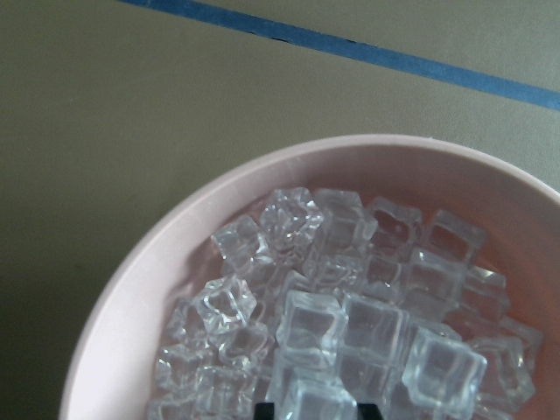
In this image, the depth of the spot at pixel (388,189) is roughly 17.1 centimeters.
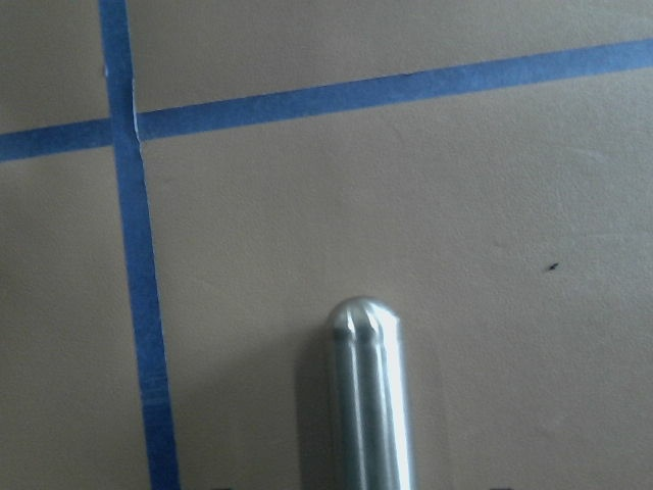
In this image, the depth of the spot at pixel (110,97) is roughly 16.6 centimeters.
